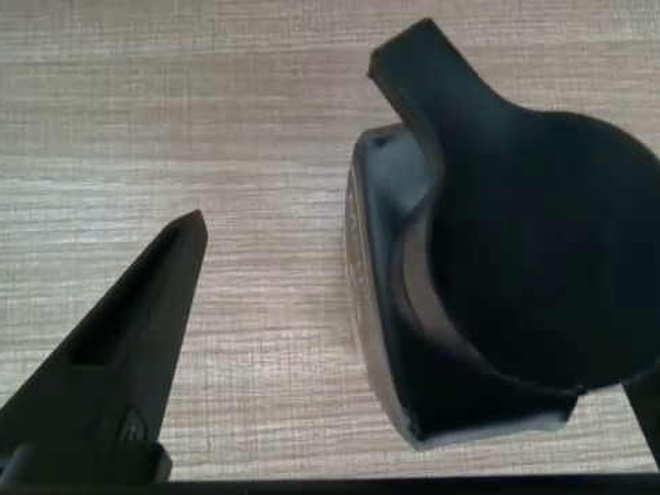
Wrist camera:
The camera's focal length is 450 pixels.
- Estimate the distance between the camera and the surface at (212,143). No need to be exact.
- The depth is 19 centimetres.
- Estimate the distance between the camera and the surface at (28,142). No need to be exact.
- The depth is 19 centimetres.
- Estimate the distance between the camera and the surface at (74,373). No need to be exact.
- The depth is 7 centimetres.
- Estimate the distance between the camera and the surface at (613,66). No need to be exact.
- The depth is 20 centimetres.
